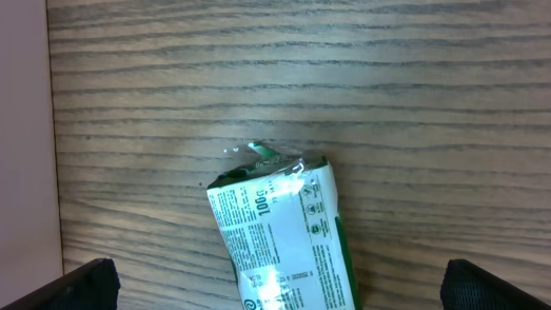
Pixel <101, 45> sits 17.9 centimeters from the camera.
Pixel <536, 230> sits 16.8 centimeters from the camera.
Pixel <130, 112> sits 18.1 centimeters from the camera.
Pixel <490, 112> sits 16.4 centimeters from the camera.
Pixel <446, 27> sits 16.2 centimeters from the camera.
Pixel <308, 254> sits 15.0 centimeters from the camera.
